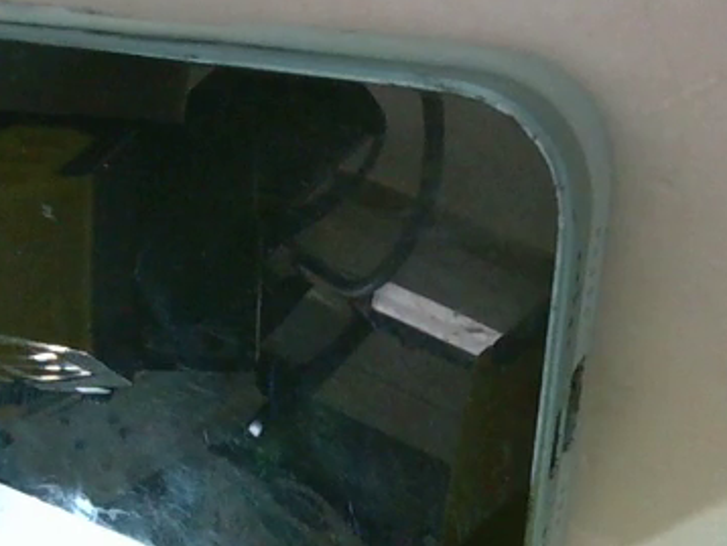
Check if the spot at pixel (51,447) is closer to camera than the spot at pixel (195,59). No
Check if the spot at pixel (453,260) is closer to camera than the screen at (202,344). Yes
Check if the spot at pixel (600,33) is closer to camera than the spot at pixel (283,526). Yes
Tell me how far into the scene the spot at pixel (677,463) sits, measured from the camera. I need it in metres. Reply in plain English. It's 0.086 meters away.
